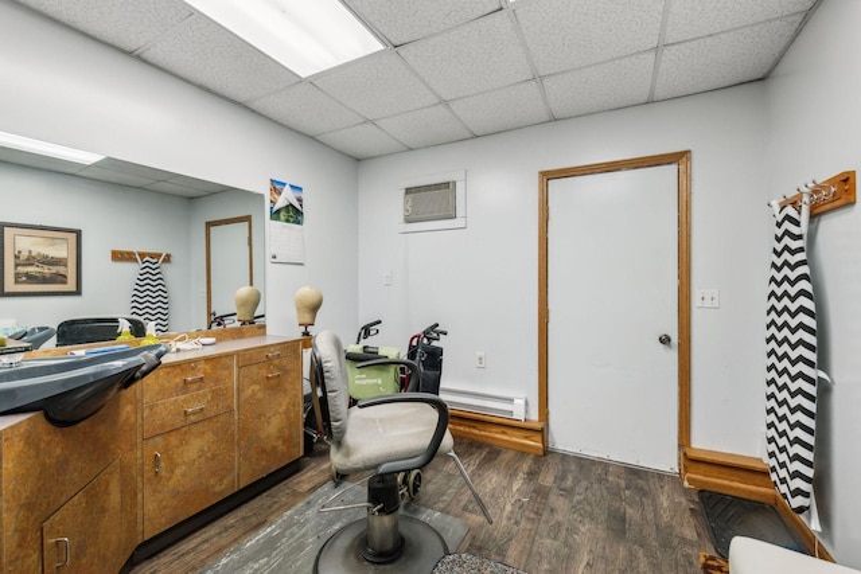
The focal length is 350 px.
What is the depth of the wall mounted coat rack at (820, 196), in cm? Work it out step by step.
Edges: (780, 204), (856, 179)
Physical size ≈ 32.9 cm
Size in pixels = √((856 − 780)² + (204 − 179)²) = 80 px
Depth = focal length × physical size / size in pixels = 350 × 32.9 / 80 = 143.9 cm
